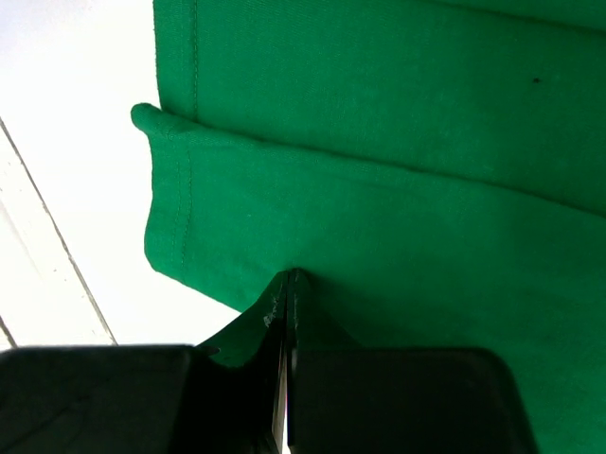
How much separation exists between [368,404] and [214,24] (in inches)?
4.77

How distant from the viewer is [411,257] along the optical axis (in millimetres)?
115

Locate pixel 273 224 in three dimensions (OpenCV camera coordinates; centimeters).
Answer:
(-1.2, -0.2, 13.6)

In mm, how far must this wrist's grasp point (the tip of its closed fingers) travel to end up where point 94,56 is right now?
123

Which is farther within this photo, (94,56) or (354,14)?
(94,56)

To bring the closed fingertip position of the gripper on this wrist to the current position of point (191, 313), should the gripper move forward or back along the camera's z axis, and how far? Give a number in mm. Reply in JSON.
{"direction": "forward", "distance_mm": 35}

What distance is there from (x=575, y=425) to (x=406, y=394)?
11.5 centimetres

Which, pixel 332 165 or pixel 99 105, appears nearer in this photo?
pixel 332 165

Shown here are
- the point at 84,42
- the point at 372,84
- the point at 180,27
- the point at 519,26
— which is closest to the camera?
the point at 519,26

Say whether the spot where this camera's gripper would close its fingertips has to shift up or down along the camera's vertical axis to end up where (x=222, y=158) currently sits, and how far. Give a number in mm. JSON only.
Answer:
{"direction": "up", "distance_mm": 45}

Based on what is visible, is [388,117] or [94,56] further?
[94,56]

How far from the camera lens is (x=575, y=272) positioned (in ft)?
0.30

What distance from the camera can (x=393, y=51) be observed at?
94 mm

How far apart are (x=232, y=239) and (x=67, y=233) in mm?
161

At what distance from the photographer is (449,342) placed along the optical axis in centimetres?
12.2

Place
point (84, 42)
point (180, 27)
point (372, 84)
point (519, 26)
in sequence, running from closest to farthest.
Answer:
1. point (519, 26)
2. point (372, 84)
3. point (180, 27)
4. point (84, 42)

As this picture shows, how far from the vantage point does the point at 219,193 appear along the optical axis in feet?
0.47

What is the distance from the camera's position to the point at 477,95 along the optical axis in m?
0.09

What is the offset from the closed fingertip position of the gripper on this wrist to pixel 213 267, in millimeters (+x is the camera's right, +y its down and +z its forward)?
(-34, -3, 11)

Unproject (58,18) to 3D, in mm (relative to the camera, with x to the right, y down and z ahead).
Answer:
(-105, -90, 158)

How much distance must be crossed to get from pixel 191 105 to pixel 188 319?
10.6cm

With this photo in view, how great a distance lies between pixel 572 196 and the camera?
0.09 m

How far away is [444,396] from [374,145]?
0.275 feet

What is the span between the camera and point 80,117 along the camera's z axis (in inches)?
7.08

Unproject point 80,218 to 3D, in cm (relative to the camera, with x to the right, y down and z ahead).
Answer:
(-13.6, -0.7, 22.6)

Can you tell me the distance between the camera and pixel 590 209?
8.6cm

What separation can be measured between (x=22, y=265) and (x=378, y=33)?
36.8 cm
